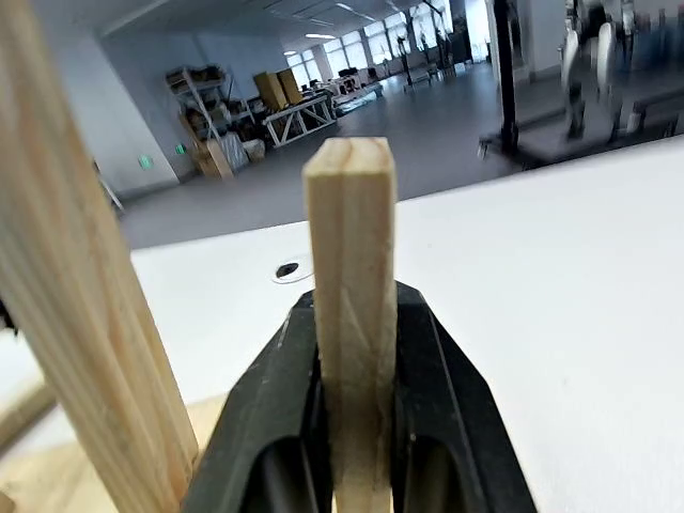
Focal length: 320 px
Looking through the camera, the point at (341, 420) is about 62 mm away.
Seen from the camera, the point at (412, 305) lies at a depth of 71 mm.
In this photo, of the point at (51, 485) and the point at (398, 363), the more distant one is the point at (51, 485).
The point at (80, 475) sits 157 mm from the camera.
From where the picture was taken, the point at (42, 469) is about 165 mm away.
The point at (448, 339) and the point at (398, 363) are 13 mm apart.
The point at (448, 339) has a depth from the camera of 67 mm.
